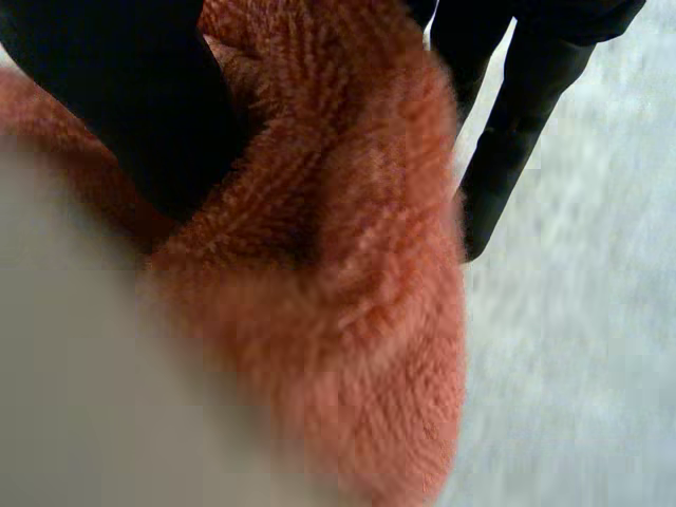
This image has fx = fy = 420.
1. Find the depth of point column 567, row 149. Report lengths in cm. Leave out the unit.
55.6
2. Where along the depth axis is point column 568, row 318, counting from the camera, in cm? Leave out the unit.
48.8
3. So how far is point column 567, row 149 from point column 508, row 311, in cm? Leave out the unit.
24.2
